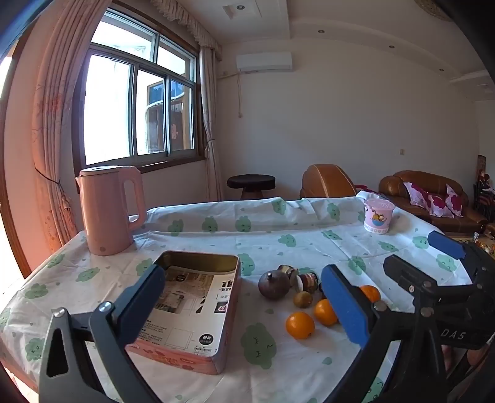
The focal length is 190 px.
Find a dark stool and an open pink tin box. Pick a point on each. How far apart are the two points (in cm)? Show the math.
Dark stool: at (250, 184), depth ≈ 214.3 cm
Open pink tin box: at (198, 306), depth ≈ 26.2 cm
Offset in the image plane ≈ 49.1 cm
Depth offset = 214.3 - 26.2 = 188.1 cm
Distance = √(offset in the image plane² + depth offset²) = √(49.1² + 188.1²) = 194.4 cm
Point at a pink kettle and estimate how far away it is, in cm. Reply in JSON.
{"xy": [109, 210], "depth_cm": 38.3}
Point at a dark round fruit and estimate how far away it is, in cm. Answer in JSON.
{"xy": [274, 284], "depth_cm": 26.3}
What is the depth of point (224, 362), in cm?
16.5
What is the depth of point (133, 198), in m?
1.30
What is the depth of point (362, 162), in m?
2.23
